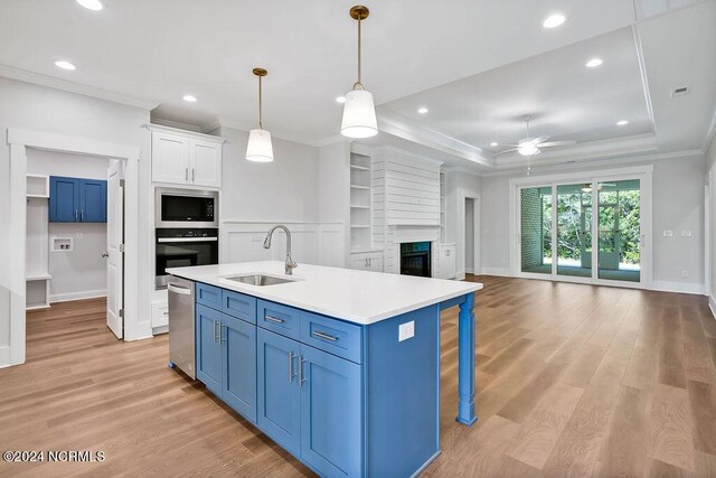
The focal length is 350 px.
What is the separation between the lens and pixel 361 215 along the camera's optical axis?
20.1ft

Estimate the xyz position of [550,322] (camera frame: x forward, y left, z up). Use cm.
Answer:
(448, -248, -108)

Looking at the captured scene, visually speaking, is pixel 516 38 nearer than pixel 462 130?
Yes

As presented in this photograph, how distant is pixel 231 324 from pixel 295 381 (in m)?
0.72

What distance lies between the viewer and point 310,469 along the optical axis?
5.88 ft

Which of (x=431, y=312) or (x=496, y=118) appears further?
(x=496, y=118)

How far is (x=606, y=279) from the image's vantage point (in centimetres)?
729

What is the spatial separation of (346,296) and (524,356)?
239 cm

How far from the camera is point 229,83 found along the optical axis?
352 centimetres

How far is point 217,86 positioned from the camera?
3605 millimetres

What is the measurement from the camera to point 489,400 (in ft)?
8.30

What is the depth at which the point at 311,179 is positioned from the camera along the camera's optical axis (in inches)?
225

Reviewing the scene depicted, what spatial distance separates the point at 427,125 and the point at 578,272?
5.09m

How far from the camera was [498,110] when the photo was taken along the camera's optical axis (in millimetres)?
4906

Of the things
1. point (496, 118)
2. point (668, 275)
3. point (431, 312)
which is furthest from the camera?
point (668, 275)

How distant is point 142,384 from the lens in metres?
2.80

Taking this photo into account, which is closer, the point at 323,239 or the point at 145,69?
the point at 145,69

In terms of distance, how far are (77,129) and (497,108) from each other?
4.98 metres

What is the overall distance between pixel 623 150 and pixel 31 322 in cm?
988

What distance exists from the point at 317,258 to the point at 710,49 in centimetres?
494

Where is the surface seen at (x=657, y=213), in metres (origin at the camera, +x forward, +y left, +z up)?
(6.73, -5.77, 0.50)

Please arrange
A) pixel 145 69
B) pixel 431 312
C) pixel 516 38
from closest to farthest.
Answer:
pixel 431 312 < pixel 516 38 < pixel 145 69

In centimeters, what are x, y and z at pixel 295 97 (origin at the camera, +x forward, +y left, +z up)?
(391, 70, 158)
